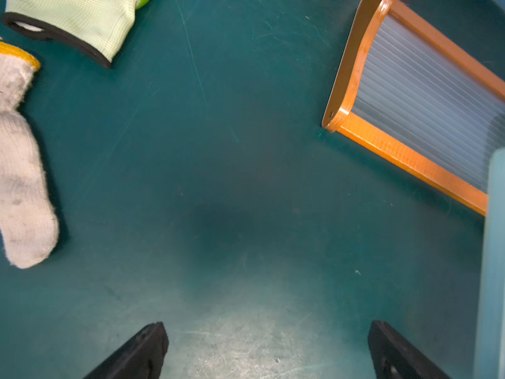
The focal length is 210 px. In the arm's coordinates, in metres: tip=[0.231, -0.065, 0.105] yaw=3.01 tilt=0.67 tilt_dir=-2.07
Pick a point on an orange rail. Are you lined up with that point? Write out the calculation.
Orange rail: at (405, 157)
Where the gripper would land, going straight down: (239, 279)
Error right in the image ≈ 0.168 m
Error up in the image ≈ 0.110 m
Image right, in the arm's axes = (cos(yaw), sin(yaw)) = (cos(3.01), sin(3.01)) = (-0.991, 0.131)
Image up, in the arm's axes = (-sin(yaw), cos(yaw)) = (-0.131, -0.991)
Move = error right × image right + error up × image up = 0.168 × (-0.991, 0.131) + 0.110 × (-0.131, -0.991) = (-0.181, -0.087) m
New position = tip + move = (0.231, -0.065) + (-0.181, -0.087) = (0.050, -0.152) m
Length of the move = √((-0.181)² + (-0.087)²) = 0.201 m
Lined up (within 0.02 m)? 0.201 ≥ 0.02, so no
